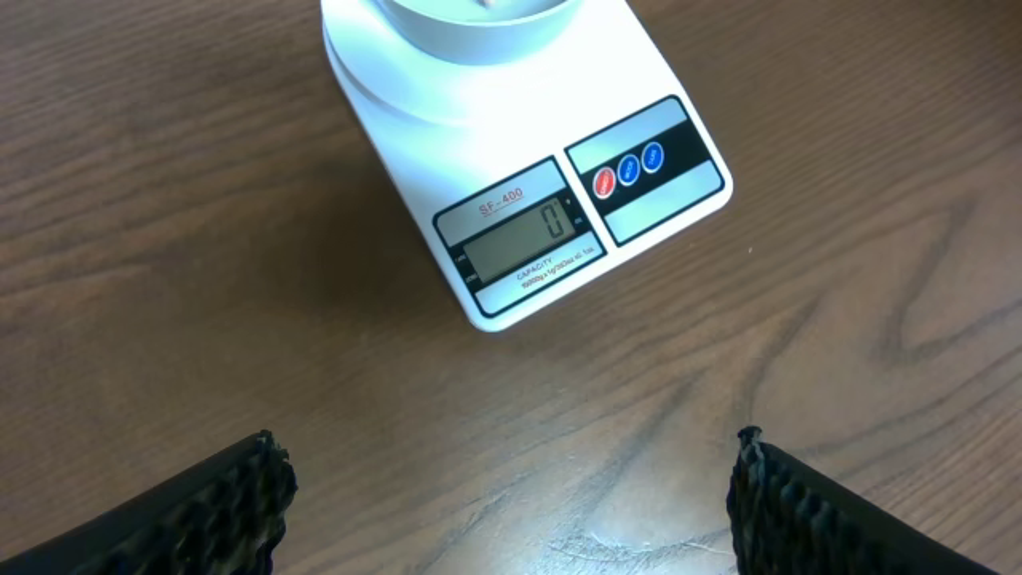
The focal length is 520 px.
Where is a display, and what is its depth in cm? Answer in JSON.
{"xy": [540, 229], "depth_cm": 24.9}
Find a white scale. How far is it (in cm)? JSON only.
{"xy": [548, 152], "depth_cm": 25.2}
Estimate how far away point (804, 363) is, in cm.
26.5
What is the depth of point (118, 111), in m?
0.264
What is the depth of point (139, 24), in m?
0.274
